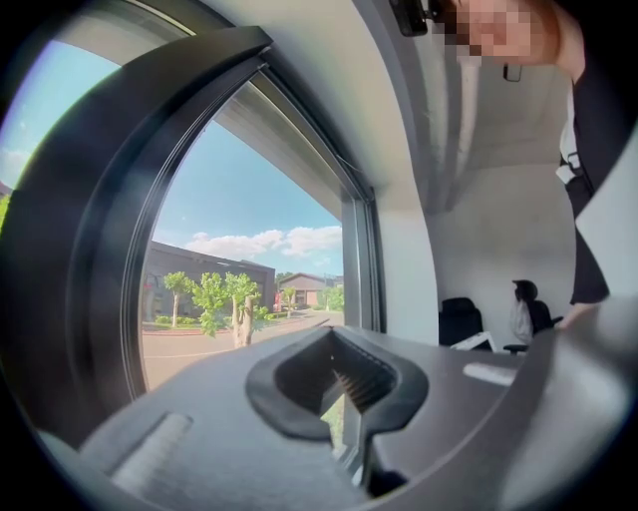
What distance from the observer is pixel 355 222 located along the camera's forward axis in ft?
2.654

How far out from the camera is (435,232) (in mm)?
1410

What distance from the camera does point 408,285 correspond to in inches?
26.22

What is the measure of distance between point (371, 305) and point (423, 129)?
100.5 centimetres

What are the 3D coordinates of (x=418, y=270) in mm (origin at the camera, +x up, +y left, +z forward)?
(-82, -446, 656)

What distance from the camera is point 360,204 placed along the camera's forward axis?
2.701ft

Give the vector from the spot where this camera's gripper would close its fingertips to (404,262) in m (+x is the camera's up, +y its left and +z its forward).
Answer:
(0.008, -0.384, 0.589)

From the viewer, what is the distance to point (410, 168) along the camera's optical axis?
67.9cm

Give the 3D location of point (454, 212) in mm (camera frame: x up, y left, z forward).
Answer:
(454, -1397, 1311)

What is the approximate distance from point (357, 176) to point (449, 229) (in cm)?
135.8

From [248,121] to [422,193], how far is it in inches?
53.83

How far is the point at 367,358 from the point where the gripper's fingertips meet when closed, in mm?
44

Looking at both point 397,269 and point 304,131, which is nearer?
point 304,131

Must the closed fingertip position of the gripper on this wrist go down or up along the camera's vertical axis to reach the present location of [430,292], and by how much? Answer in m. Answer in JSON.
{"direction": "down", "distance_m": 0.128}

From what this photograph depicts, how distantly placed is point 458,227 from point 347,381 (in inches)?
73.40

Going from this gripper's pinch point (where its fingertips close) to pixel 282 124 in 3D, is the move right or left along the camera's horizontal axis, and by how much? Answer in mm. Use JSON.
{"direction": "left", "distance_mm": 152}

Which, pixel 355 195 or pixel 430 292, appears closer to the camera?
pixel 430 292

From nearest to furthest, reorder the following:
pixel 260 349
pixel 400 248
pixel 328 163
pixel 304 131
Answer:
pixel 260 349
pixel 304 131
pixel 328 163
pixel 400 248

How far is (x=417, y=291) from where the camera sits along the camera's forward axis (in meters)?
0.639

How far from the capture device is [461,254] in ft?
4.019

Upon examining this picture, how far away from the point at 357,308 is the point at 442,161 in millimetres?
1118

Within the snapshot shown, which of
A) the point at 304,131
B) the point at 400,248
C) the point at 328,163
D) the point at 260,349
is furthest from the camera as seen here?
the point at 400,248

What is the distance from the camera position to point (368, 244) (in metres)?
0.756

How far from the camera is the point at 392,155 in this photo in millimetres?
616

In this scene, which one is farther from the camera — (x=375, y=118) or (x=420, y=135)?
(x=420, y=135)

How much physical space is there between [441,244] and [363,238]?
117.4 cm

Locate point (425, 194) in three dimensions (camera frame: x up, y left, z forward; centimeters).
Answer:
(53.9, -90.0, 116.3)
